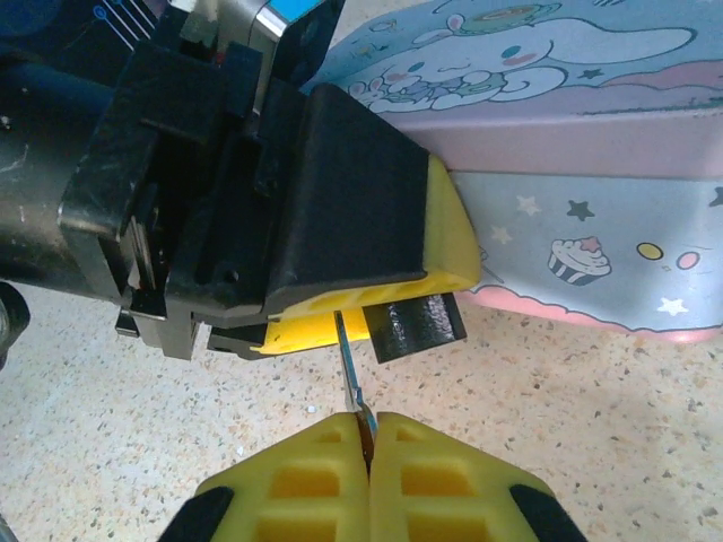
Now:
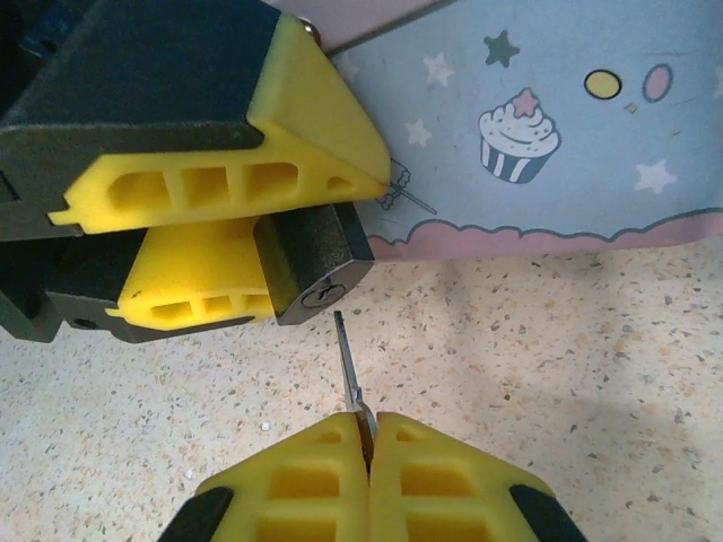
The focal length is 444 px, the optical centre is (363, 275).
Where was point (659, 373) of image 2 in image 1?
[674, 367]
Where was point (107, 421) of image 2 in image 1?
[156, 402]
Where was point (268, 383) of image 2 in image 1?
[311, 370]
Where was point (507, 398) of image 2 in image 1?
[537, 386]
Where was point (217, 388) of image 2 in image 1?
[262, 374]
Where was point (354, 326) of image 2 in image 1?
hidden
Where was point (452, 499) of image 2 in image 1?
on the gripper
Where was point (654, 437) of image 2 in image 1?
[669, 423]
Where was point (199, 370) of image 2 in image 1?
hidden
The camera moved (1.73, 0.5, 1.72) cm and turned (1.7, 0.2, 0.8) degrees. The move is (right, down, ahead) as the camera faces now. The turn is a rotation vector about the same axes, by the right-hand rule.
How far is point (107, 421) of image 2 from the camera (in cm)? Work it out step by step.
Same point in image 1: (156, 402)
Lens distortion: small
With the camera's turn undone = (156, 402) rotated by (-1.7, -0.2, -0.8) degrees = (154, 420)
Shift in x = 154 - 107 = 47 px
Pixels from centre = 154 - 363 = -209 px
Depth = (focal length * move right - pixels from centre * move ahead) / shift = (444 * 1.73 - (-209) * 1.72) / 47 = (768.12 - (-359.48)) / 47 = 1127.6 / 47 = 24.0 cm
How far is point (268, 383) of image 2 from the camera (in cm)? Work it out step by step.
Same point in image 1: (311, 370)
Lens distortion: small
With the camera's turn undone = (311, 370) rotated by (-1.7, -0.2, -0.8) degrees = (310, 385)
Shift in x = 310 - 268 = 42 px
Pixels from centre = 310 - 363 = -53 px
Depth = (focal length * move right - pixels from centre * move ahead) / shift = (444 * 1.73 - (-53) * 1.72) / 42 = (768.12 - (-91.16)) / 42 = 859.28 / 42 = 20.5 cm
